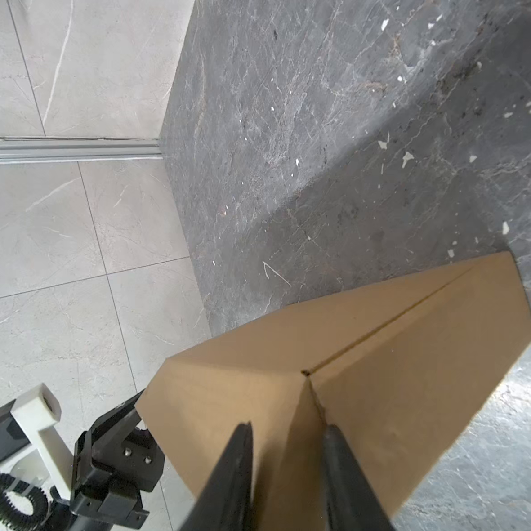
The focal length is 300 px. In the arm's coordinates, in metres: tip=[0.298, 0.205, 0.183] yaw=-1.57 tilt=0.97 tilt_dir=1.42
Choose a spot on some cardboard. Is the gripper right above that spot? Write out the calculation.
Cardboard: at (386, 360)
Spot straight below the gripper: (286, 439)
Offset right in the picture ≈ 0.002 m
Offset up in the picture ≈ 0.010 m
Picture right, in the arm's axes = (cos(yaw), sin(yaw)) = (cos(-1.57), sin(-1.57)) = (0.001, -1.000)
Picture up, in the arm's axes = (-sin(yaw), cos(yaw)) = (1.000, 0.001)
Move = offset right × picture right + offset up × picture up = 0.002 × (0.001, -1.000) + 0.010 × (1.000, 0.001) = (0.010, -0.002) m
Goal = tip + move = (0.298, 0.205) + (0.010, -0.002) = (0.308, 0.203) m
Distance to move = √(0.010² + (-0.002)²) = 0.010 m
Lined up (within 0.02 m)? 0.010 < 0.02, so yes
